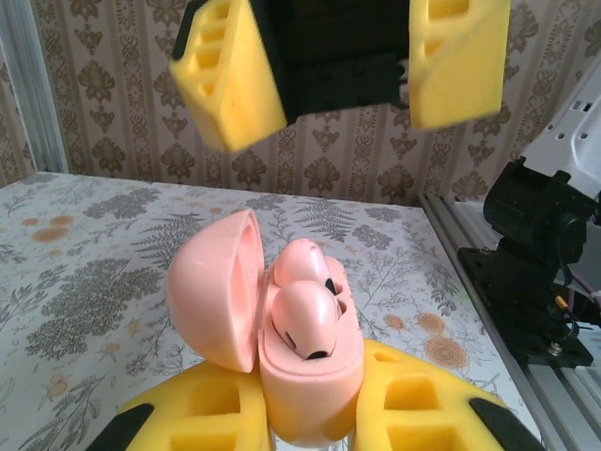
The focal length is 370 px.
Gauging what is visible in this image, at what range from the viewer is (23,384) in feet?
0.913

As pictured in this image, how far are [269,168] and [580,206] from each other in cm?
49.7

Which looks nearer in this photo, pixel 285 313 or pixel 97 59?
pixel 285 313

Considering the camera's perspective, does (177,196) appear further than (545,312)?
Yes

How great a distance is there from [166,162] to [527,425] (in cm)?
68.1

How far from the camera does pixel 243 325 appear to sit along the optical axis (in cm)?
6.5

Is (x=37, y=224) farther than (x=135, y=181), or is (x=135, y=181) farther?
(x=135, y=181)

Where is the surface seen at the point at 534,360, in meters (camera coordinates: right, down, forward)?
(0.214, 0.125, 0.336)

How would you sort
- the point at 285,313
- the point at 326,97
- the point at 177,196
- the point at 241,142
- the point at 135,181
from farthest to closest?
the point at 135,181
the point at 177,196
the point at 326,97
the point at 241,142
the point at 285,313

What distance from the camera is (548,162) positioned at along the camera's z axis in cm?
34.0

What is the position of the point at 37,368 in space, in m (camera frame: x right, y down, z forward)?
(-0.215, 0.115, 0.292)

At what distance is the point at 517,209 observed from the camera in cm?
35.3

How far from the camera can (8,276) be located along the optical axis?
1.290 feet

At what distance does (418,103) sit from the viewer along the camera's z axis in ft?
0.307

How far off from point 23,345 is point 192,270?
1.137ft

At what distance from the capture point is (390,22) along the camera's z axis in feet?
0.497

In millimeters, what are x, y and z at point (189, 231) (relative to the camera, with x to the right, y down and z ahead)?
(-160, 8, 511)

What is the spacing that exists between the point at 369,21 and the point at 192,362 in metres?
0.284

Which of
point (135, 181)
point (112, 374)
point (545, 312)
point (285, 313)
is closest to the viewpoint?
point (285, 313)

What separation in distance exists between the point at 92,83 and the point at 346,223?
1.729 ft

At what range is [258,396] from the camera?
0.064m

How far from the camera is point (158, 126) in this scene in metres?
0.685

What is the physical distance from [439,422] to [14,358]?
36.4 cm
